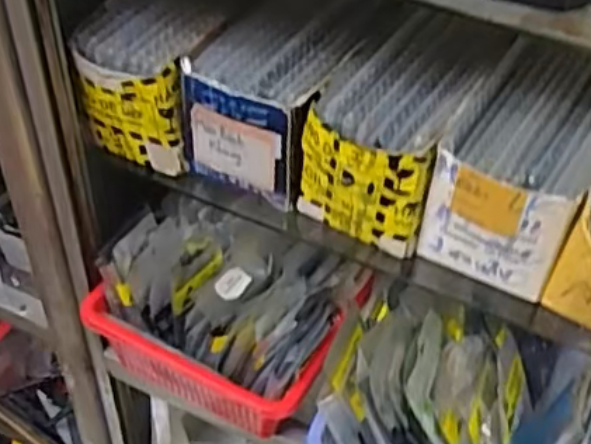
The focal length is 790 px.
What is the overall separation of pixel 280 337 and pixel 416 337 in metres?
0.11

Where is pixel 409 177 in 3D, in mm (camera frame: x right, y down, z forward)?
(73, -27, 516)

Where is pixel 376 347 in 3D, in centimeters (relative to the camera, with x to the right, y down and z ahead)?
(6.4, 10.0, 61.9)

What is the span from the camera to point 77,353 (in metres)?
0.78

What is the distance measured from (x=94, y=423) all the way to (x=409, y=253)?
0.47m

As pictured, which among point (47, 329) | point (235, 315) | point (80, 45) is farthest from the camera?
point (47, 329)

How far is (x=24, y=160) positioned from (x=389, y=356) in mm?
325

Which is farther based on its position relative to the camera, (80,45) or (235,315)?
(235,315)

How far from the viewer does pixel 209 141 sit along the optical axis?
1.917 feet

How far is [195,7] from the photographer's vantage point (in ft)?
2.04

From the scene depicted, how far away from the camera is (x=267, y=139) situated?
0.56 meters

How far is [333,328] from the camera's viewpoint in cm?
66.5

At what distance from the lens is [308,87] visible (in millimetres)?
549

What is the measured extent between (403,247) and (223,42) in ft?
0.64

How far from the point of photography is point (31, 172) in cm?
62.8

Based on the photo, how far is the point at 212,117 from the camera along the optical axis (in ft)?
1.86

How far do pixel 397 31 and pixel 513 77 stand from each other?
8.8 centimetres

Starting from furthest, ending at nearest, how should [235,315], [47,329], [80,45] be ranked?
[47,329] > [235,315] > [80,45]

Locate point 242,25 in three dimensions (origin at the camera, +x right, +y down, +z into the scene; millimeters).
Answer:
(-40, -143, 607)

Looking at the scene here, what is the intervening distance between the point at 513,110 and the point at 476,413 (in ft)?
0.77

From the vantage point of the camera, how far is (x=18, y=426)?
3.444 feet
